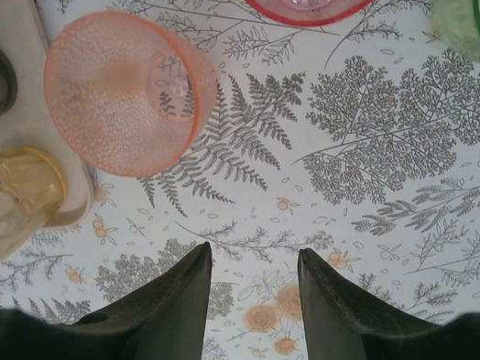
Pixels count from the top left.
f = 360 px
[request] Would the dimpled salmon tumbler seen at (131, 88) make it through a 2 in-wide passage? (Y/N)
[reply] N
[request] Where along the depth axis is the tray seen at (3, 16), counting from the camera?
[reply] approximately 25.1 cm
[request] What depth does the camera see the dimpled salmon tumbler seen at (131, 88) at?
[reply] approximately 25.4 cm
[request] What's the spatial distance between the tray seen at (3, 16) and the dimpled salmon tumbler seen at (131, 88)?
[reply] approximately 10.2 cm
